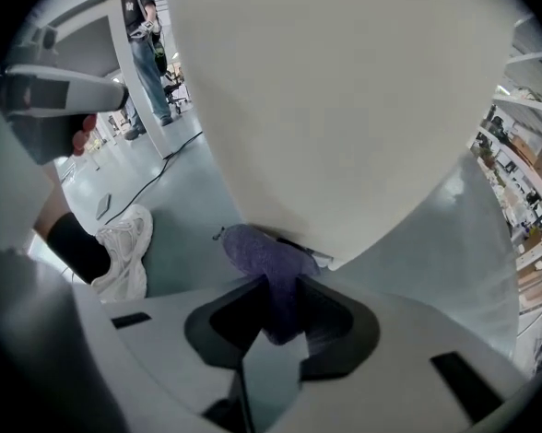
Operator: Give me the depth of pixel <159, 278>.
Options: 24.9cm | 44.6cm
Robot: 24.9cm
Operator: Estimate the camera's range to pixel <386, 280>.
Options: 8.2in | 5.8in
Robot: 8.2in
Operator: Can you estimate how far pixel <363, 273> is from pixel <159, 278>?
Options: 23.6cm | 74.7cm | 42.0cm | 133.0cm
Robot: 42.0cm
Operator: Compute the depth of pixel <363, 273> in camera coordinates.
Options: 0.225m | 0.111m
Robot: 0.225m
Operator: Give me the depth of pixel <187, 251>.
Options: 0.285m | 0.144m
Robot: 0.285m
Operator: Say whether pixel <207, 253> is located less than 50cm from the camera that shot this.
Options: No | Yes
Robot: Yes
